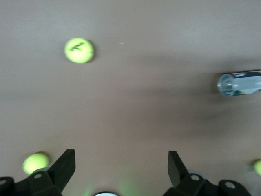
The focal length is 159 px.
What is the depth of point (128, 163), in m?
0.620
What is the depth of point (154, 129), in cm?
58.3
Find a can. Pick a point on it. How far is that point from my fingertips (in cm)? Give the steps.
Where the fingertips would meet: pixel (121, 159), depth ≈ 16.4 cm
Can: pixel (239, 84), depth ≈ 49.4 cm
Forward = object depth − fingertip depth = 49.4 − 16.4 = 33.0 cm
Right of the fingertips ≈ 35.2 cm
Down from the fingertips ≈ -11.1 cm
Total distance = √(forward² + right² + down²) = √(33.0² + 35.2² + (-11.1)²) = 49.5 cm
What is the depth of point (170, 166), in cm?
14.4
